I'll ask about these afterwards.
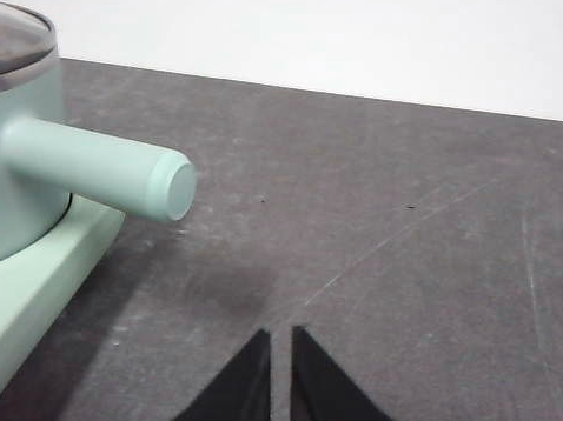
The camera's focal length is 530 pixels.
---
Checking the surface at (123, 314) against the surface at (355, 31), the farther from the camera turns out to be the surface at (355, 31).
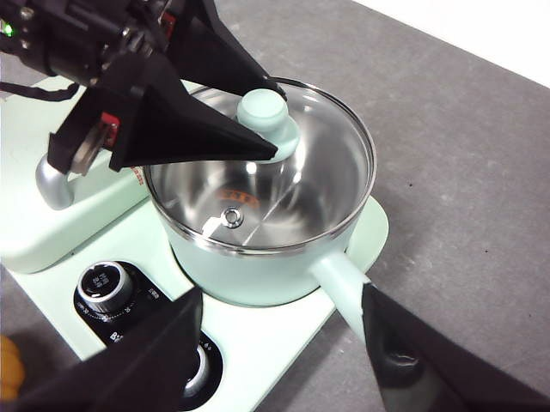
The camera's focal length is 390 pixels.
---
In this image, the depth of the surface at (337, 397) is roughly 12.3 inches.
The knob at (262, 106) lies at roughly 9.1 inches from the camera.
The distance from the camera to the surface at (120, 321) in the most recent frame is 11.1 inches.
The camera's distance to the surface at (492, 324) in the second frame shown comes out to 14.0 inches.
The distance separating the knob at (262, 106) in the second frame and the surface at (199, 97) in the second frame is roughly 3.4 inches.
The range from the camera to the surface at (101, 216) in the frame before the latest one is 11.8 inches.
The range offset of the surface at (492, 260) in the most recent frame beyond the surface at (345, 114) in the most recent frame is 4.1 inches.
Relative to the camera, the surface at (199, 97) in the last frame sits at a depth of 11.6 inches.
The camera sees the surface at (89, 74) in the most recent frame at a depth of 7.1 inches.
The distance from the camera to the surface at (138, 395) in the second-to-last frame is 10.3 inches.
